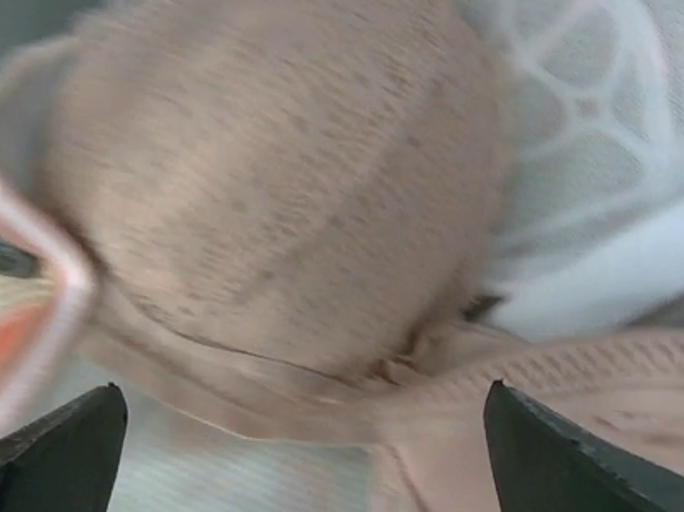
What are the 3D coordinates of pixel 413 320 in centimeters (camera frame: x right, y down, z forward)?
(2.2, 2.0, 20.0)

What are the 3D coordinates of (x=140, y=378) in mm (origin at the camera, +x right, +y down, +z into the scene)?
(-58, 35, 184)

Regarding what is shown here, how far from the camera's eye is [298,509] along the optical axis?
0.208 metres

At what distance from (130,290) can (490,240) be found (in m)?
0.119

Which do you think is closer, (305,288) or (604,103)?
(305,288)

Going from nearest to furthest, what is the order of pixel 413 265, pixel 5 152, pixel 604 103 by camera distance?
1. pixel 5 152
2. pixel 413 265
3. pixel 604 103

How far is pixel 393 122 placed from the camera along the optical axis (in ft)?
0.545

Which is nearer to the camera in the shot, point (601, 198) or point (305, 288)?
point (305, 288)

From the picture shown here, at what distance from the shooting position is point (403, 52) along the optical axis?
17.0 centimetres

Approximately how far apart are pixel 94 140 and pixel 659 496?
5.42 inches

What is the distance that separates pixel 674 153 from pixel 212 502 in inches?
7.34

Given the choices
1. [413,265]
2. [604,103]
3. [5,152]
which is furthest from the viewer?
[604,103]

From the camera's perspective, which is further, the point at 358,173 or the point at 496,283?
the point at 496,283

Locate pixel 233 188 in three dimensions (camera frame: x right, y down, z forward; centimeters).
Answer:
(-2.6, -1.6, 15.6)

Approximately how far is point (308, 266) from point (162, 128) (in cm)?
4.9

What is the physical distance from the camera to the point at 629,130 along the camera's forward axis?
0.692 feet

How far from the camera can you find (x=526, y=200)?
0.221 meters

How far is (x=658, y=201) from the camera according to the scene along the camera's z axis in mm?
210

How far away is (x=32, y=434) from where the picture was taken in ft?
0.346

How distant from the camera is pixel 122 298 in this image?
17.1cm

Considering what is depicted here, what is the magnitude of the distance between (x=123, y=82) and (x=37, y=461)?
94 mm

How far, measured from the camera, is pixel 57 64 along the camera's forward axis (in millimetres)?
163

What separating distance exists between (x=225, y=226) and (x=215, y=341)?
3.7 centimetres
